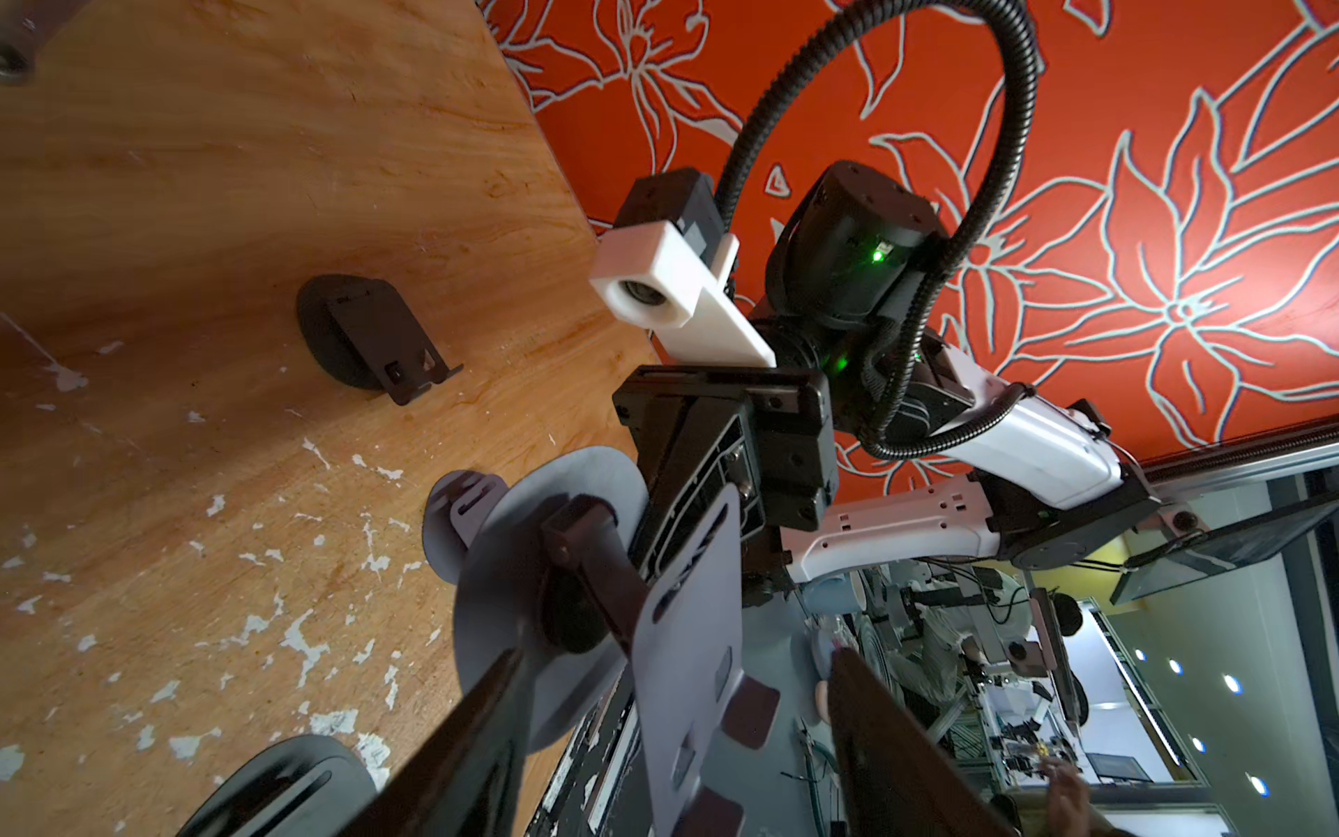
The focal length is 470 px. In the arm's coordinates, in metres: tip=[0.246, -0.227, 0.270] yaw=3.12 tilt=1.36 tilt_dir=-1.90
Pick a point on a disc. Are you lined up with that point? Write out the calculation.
Disc: pixel (522, 566)
Where the gripper would land if lowered vertically: (193, 770)
Gap right in the picture ≈ -0.008 m, after correcting for the viewing angle (in raw pixels, the point is right of the landing spot)
Gap up in the picture ≈ 0.030 m
Picture right, in the arm's axes = (cos(yaw), sin(yaw)) = (cos(3.12), sin(3.12)) = (-1.000, 0.022)
Picture up, in the arm's axes = (-sin(yaw), cos(yaw)) = (-0.022, -1.000)
Move = gap right × picture right + gap up × picture up = -0.008 × (-1.000, 0.022) + 0.030 × (-0.022, -1.000) = (0.007, -0.030) m
New position = tip + move = (0.246, -0.227) + (0.007, -0.030) = (0.253, -0.257) m
Distance to move = √(0.007² + (-0.030)²) = 0.031 m
Lined up (within 0.02 m)? 0.031 ≥ 0.02, so no
